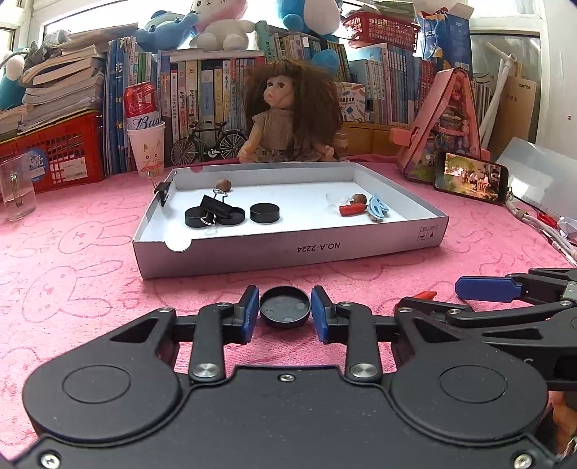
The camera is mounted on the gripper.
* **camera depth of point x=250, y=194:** 14.8 in
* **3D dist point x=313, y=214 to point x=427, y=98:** 16.4 in
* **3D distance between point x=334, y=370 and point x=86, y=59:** 24.2 in
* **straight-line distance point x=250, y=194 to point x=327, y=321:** 11.5 in
